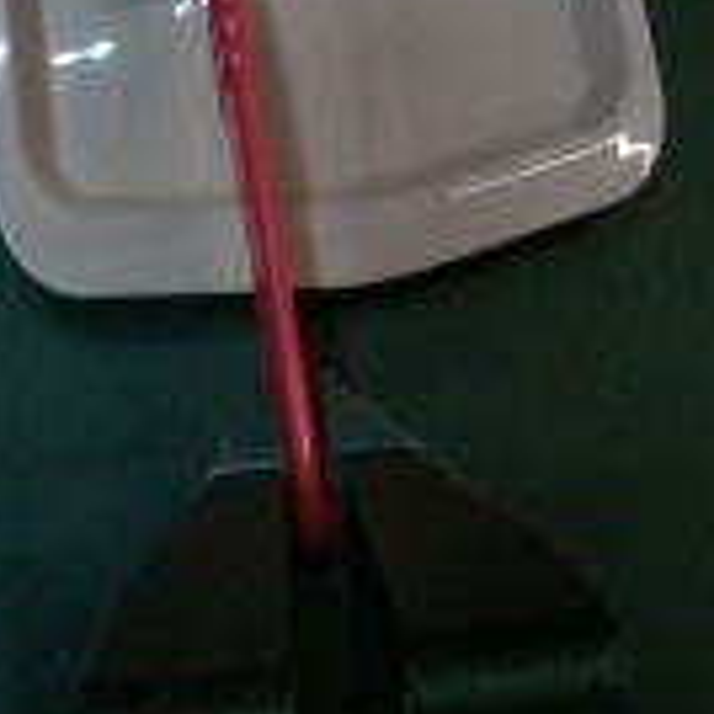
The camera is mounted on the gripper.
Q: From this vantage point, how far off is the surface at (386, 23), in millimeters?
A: 196 mm
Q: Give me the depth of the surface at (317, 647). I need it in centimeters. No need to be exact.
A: 17 cm
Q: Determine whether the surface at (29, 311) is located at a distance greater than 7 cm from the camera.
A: Yes
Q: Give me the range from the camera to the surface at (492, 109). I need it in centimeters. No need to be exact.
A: 20 cm
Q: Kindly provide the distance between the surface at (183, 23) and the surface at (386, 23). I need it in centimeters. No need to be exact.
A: 5 cm
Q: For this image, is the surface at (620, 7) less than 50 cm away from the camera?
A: Yes
